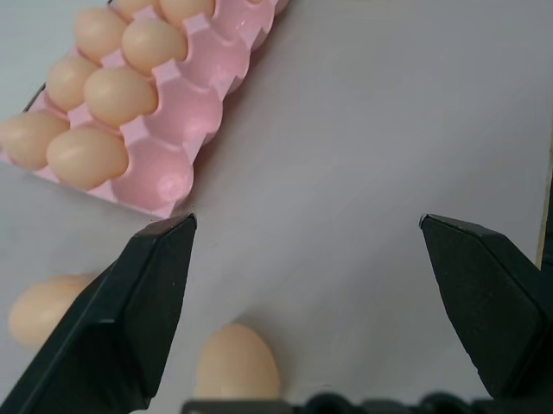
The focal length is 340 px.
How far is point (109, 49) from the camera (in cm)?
23.7
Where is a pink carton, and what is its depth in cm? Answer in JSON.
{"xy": [164, 140], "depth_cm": 21.6}
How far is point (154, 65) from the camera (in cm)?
22.4
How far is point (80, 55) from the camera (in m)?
0.241
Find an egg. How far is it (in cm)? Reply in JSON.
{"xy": [237, 368], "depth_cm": 14.7}
